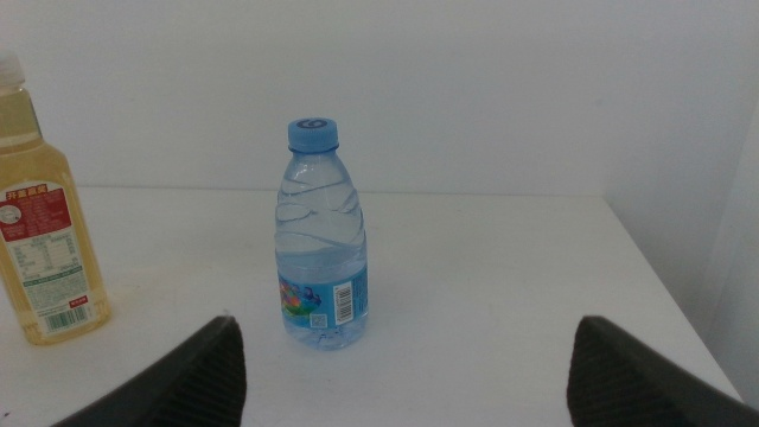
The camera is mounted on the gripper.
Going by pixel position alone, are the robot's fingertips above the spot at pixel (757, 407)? yes
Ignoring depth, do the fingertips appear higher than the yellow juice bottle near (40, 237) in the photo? no
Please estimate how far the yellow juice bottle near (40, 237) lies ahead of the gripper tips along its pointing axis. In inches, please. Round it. 9 in
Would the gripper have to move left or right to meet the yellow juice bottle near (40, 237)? left
